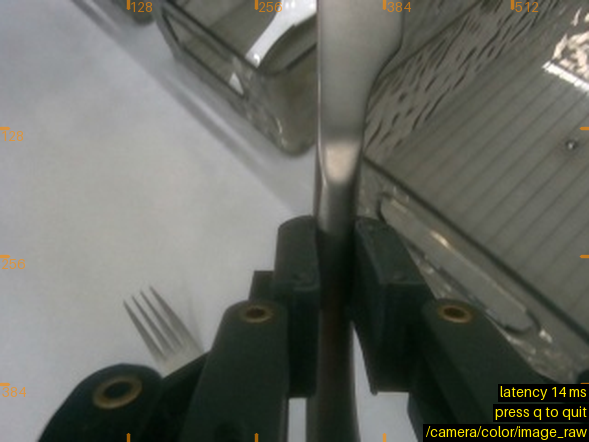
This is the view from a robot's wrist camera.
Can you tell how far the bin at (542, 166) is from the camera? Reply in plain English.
Approximately 24.0 centimeters.
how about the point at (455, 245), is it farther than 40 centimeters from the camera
nope
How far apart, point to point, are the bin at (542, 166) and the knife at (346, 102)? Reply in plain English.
Approximately 21.2 centimeters.
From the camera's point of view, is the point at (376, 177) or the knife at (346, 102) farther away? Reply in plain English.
The point at (376, 177) is the farther one.
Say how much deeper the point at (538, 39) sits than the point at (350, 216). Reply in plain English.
Estimated 19.2 centimeters.
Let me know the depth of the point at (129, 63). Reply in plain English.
Roughly 32.6 centimeters.
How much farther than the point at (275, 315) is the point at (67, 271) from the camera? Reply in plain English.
By about 18.9 centimeters.
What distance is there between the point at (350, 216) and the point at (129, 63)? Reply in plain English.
Around 30.9 centimeters.
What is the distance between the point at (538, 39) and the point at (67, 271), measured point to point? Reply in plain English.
It comes to 35.5 centimeters.
